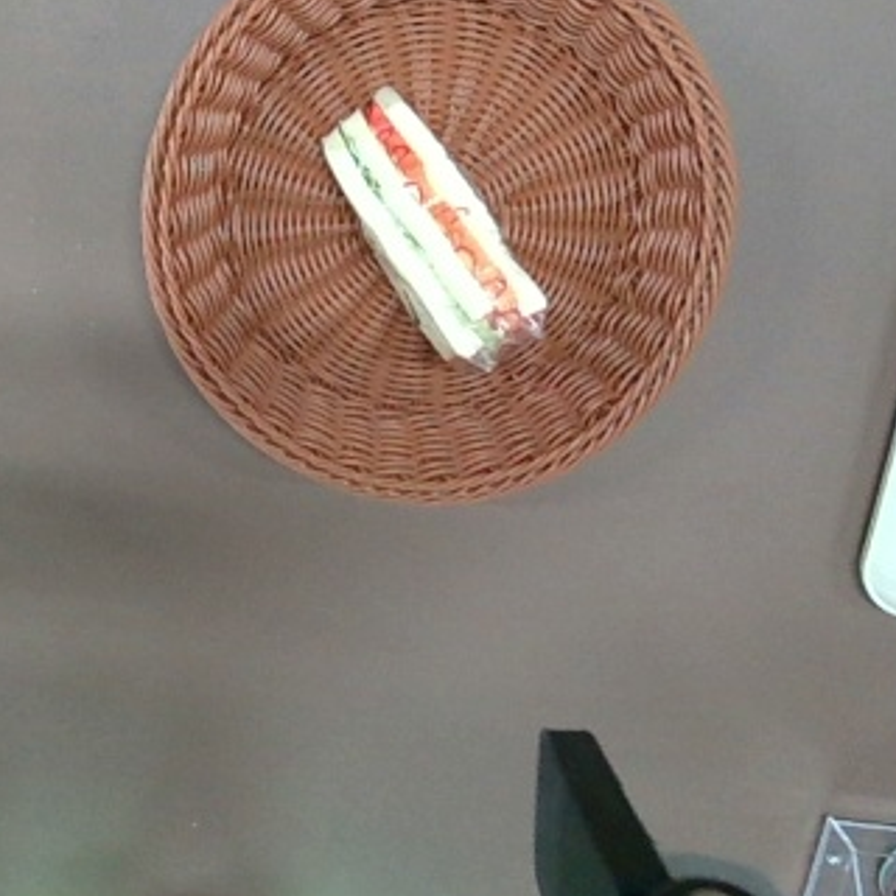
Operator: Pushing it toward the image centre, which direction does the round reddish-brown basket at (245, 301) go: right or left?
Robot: Right.
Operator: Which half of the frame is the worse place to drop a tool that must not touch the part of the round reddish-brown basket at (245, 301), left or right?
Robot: Left.
